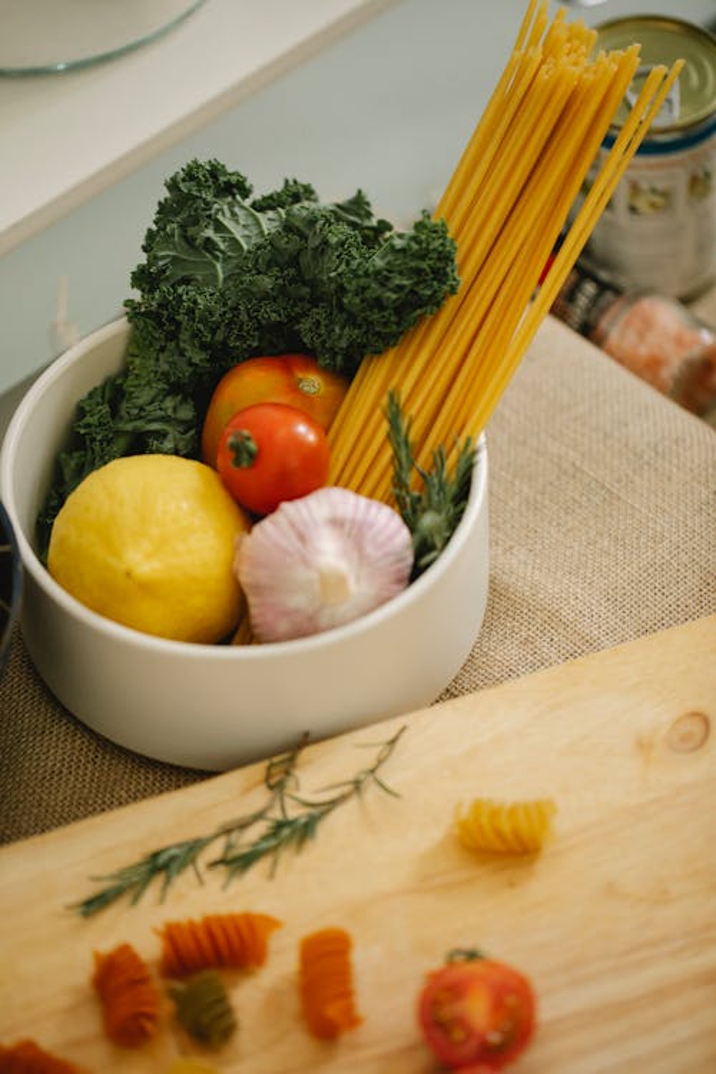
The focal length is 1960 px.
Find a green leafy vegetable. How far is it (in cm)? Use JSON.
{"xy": [247, 307], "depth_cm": 69.1}
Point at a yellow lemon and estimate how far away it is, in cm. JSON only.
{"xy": [152, 547], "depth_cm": 63.9}
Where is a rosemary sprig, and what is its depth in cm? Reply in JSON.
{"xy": [236, 831], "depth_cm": 63.4}
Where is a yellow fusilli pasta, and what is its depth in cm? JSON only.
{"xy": [506, 825], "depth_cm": 61.7}
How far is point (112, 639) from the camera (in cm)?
63.5
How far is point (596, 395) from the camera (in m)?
0.820
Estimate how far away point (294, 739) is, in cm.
66.0
